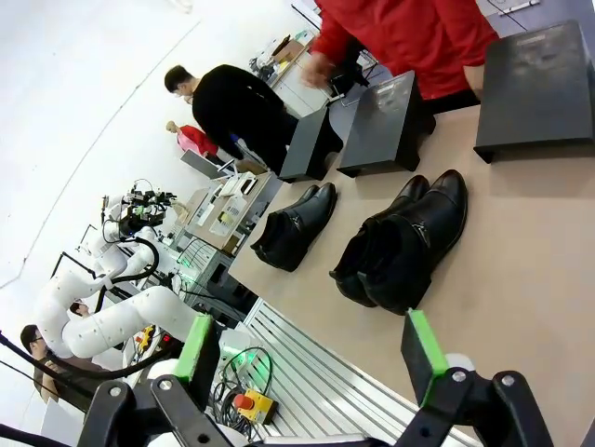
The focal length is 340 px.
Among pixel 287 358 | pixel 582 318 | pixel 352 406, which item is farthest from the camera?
pixel 287 358

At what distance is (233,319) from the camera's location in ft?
7.17

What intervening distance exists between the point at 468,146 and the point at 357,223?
300mm

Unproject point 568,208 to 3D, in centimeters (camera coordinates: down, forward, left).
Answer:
(-3.0, 35.4, -36.9)

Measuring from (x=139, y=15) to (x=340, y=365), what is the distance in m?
5.35

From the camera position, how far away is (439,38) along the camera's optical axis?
71.1 cm

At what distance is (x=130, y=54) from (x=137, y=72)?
12.26 inches

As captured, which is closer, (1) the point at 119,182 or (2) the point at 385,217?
(2) the point at 385,217

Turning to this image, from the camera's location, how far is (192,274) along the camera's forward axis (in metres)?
2.15

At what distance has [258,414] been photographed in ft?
2.50

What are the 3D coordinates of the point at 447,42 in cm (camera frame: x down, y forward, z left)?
(-48.0, 71.0, -38.3)

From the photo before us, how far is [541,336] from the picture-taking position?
1.002 feet

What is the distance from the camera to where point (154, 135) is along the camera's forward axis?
14.497 feet

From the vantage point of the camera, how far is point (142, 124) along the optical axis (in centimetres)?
431.7

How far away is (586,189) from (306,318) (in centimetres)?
57.5

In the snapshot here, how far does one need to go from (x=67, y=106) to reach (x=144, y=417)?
526.9 centimetres

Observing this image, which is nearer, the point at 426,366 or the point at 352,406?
the point at 426,366

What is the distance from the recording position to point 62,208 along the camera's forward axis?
3971 mm

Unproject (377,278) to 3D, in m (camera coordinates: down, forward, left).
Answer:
(0.070, 0.473, -0.115)

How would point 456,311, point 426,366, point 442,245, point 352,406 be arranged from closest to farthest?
point 426,366 → point 456,311 → point 442,245 → point 352,406

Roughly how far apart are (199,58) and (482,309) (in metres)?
5.08

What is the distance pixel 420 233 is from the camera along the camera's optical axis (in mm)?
476
